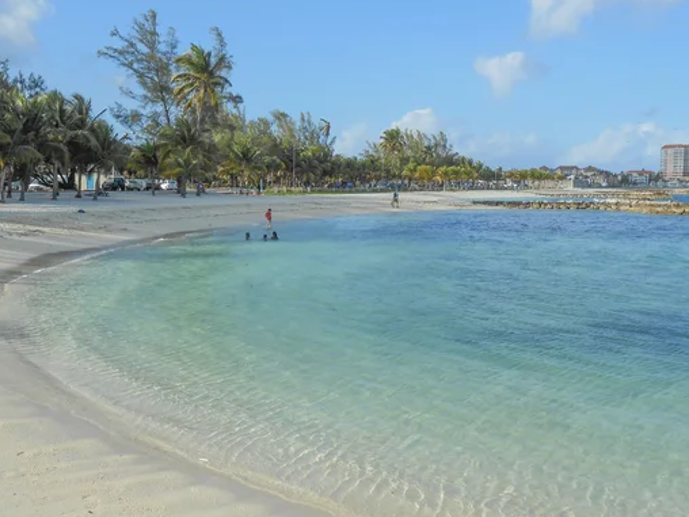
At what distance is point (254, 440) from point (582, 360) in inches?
237

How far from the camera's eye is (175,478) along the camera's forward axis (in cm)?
501

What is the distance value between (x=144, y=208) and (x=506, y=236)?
2195cm

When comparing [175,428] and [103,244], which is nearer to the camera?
[175,428]

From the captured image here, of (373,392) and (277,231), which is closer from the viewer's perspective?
(373,392)

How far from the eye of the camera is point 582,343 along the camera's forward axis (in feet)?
36.5

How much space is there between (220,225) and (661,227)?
111ft

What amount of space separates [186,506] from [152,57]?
6724cm

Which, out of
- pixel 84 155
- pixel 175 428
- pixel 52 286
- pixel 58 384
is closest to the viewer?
pixel 175 428

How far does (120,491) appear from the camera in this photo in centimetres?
465

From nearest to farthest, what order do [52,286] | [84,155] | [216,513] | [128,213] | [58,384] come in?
[216,513]
[58,384]
[52,286]
[128,213]
[84,155]

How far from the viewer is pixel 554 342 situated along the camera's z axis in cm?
1115

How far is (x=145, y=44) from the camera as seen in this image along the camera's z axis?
65.2m

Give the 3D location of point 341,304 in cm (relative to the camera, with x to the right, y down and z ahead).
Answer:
(-8, 107, 1453)

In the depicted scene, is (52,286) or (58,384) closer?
(58,384)

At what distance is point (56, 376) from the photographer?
8024 millimetres

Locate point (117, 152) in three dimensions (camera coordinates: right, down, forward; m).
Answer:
(-15.97, -7.43, 44.40)

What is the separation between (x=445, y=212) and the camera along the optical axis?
6695cm

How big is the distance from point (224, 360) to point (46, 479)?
15.5 ft

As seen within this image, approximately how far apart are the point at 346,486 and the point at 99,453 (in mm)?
2157

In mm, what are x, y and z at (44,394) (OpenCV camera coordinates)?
(-3448, 1557, 7168)

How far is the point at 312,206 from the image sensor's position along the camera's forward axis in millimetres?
56258

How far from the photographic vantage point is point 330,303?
578 inches
